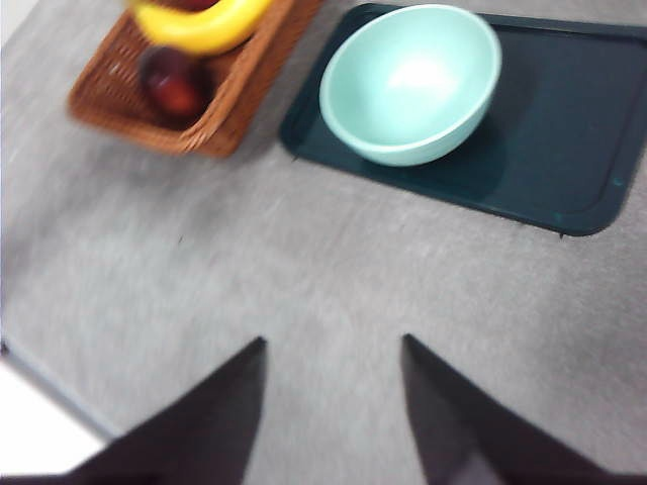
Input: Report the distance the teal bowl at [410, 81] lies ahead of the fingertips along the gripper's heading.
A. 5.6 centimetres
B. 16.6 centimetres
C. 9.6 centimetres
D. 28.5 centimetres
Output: D
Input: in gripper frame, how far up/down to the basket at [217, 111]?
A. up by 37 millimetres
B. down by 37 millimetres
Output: A
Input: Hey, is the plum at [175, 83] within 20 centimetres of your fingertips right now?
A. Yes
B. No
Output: B
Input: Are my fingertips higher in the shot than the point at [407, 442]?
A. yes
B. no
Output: A
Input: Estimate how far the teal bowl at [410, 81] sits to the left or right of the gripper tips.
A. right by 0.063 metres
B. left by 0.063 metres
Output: A
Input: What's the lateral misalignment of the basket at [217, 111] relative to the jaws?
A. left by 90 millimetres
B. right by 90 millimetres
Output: A
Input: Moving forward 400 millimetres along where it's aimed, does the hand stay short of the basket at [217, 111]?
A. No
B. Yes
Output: A
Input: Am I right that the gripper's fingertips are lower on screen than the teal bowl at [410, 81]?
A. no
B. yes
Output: B
